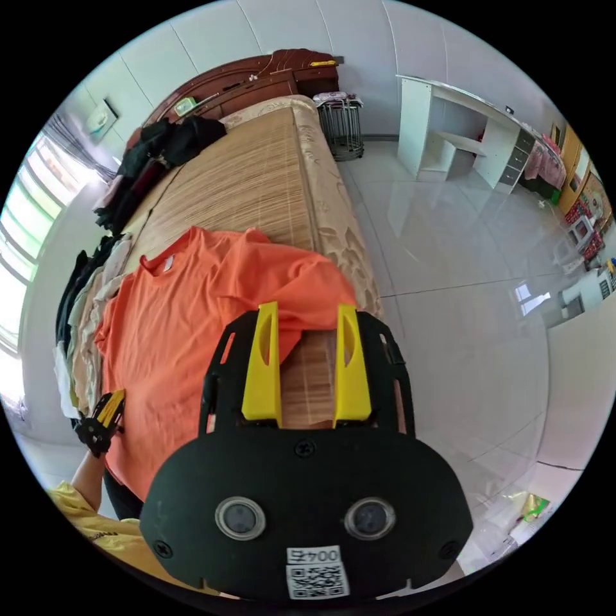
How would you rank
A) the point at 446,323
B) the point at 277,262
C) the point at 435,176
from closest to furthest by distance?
1. the point at 277,262
2. the point at 446,323
3. the point at 435,176

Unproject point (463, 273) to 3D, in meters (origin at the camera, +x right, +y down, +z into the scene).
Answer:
(0.931, -0.242, 0.837)

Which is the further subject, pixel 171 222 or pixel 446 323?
pixel 446 323

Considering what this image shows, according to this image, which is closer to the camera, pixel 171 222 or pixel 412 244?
pixel 171 222

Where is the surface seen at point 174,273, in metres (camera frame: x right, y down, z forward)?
(-0.354, -0.105, 0.387)

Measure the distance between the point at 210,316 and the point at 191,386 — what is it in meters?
0.137

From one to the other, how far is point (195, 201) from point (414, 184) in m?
1.583

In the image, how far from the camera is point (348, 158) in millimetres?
1339

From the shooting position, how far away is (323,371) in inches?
9.54

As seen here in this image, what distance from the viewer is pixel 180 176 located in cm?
72.4

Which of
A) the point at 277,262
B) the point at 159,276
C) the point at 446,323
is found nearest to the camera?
the point at 277,262

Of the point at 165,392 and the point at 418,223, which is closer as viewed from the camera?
the point at 165,392

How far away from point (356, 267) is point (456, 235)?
1.175 metres

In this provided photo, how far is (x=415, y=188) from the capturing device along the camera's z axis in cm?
110.9

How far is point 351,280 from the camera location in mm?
301

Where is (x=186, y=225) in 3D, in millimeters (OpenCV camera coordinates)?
(-401, -285, 462)

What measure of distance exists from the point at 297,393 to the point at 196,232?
1.474 ft

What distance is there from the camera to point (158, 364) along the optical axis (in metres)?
0.312

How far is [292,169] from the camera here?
0.421m

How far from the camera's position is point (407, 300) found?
0.881 metres

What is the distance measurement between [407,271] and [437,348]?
0.462 meters

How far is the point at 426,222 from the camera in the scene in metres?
0.996

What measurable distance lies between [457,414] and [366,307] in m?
0.901
